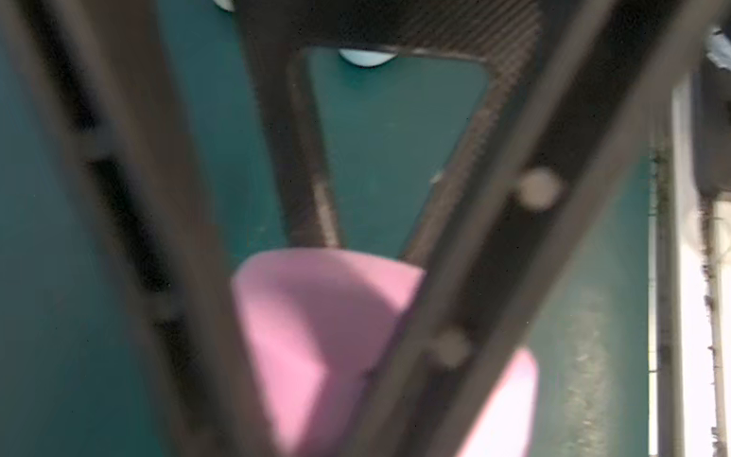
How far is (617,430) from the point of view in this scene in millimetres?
300

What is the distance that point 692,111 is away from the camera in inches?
14.00

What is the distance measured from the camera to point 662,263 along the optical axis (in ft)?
1.082

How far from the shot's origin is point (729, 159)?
1.112 ft

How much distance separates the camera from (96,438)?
0.295 meters

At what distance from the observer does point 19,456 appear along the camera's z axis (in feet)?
0.959
